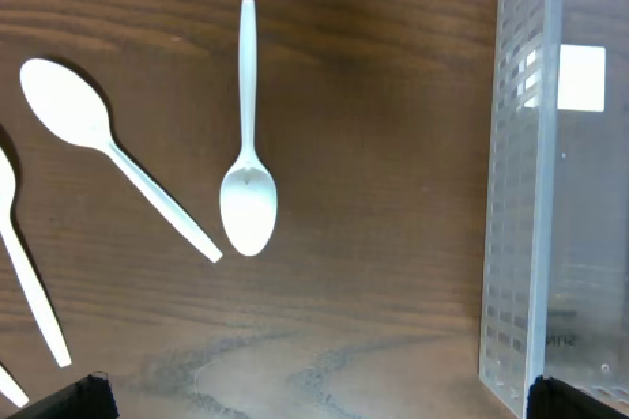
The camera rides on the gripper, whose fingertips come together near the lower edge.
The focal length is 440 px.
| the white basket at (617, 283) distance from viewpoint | 0.31 m. |
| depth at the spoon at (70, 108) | 0.28 m. |
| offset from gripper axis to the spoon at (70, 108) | Left: 0.16 m; up: 0.03 m. |
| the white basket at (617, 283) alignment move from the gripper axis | Right: 0.21 m; down: 0.09 m. |
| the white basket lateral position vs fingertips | Right: 0.21 m. |
